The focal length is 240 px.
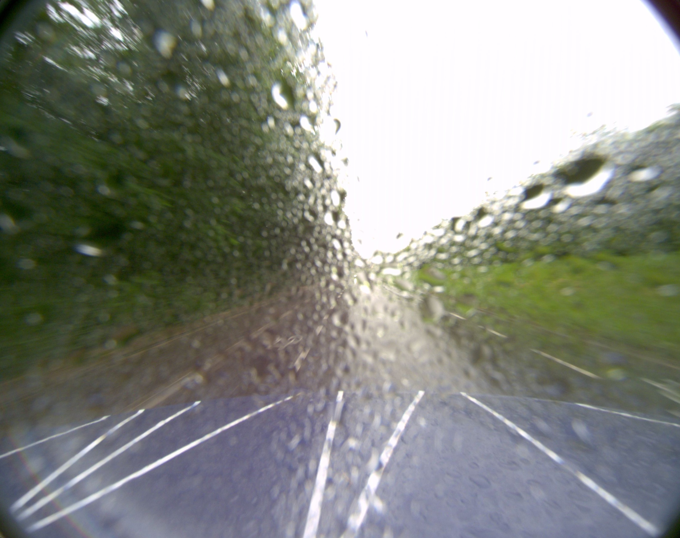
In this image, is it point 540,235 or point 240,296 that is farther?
point 540,235

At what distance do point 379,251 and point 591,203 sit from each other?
207 ft

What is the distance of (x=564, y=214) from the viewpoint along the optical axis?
30.0 feet

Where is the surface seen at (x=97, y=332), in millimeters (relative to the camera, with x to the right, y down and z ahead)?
(-4272, 1065, 4187)

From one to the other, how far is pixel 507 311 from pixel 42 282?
10.8 metres

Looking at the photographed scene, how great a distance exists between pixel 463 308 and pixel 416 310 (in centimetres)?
224

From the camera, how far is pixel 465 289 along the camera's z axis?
39.3 feet

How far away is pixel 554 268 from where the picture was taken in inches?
340

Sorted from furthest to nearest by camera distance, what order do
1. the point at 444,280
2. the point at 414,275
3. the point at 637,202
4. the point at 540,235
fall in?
the point at 414,275
the point at 444,280
the point at 540,235
the point at 637,202

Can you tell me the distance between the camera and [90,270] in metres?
4.88

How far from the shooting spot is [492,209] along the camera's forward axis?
44.6 ft

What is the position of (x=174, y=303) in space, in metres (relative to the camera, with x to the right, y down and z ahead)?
(-4.04, 0.76, 5.79)

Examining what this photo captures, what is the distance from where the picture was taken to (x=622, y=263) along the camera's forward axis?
24.7ft

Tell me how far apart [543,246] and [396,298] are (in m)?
6.98

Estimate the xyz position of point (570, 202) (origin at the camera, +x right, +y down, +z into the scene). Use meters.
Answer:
(8.44, -2.53, 8.79)

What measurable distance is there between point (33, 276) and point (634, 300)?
10.7 m

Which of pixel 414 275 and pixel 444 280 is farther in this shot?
pixel 414 275

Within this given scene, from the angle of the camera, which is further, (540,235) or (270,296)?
(270,296)

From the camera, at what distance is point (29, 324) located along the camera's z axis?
11.3ft

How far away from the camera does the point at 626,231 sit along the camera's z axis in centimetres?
718

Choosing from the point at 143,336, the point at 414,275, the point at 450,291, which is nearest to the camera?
the point at 143,336

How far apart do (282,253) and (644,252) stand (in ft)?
46.1

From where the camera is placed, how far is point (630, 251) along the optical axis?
282 inches
